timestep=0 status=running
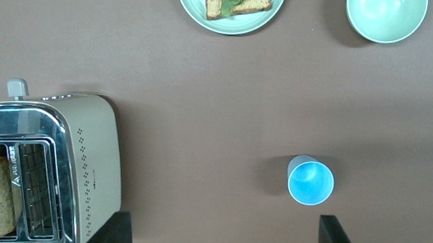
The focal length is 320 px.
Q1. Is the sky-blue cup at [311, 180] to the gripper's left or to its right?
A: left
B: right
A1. B: right

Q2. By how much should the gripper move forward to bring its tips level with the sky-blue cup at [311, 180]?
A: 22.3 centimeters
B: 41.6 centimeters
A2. B: 41.6 centimeters

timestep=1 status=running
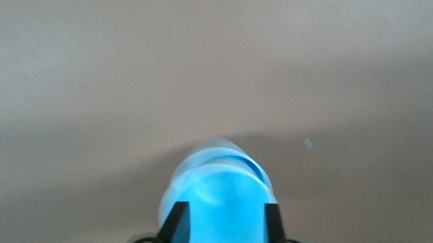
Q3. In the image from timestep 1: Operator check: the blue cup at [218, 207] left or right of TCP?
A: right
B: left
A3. B: left

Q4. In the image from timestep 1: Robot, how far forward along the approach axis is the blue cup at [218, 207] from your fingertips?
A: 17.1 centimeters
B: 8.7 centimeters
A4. B: 8.7 centimeters

